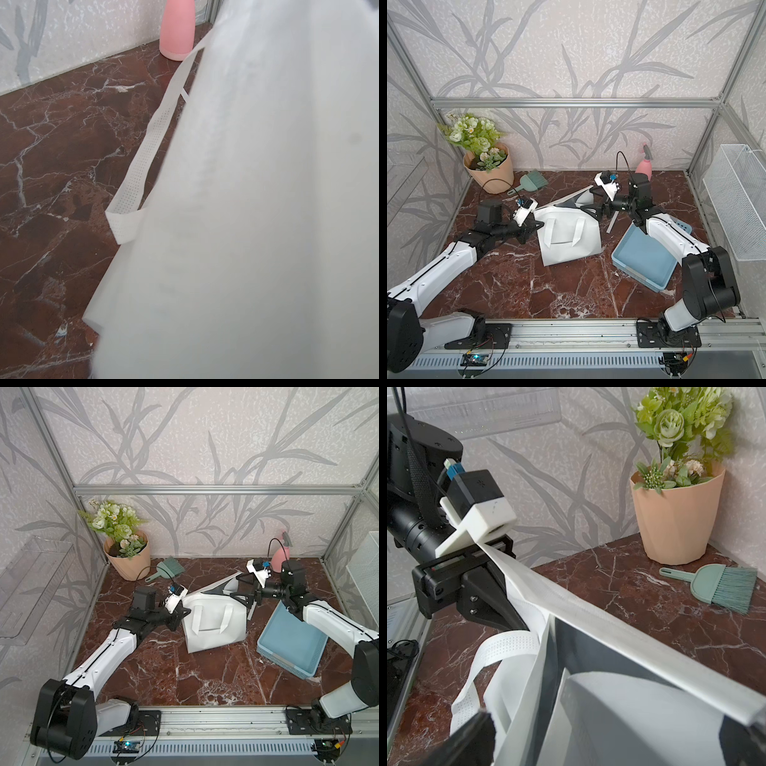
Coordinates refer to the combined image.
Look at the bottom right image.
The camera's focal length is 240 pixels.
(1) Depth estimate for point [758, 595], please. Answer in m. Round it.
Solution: 0.44 meters
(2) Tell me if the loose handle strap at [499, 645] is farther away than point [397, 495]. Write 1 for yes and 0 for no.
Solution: 0
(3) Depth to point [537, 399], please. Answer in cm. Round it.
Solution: 59 centimeters
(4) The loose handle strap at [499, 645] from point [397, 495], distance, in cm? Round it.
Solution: 19 centimeters
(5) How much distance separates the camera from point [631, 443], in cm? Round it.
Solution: 68 centimeters
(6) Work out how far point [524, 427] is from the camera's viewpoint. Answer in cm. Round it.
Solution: 62 centimeters
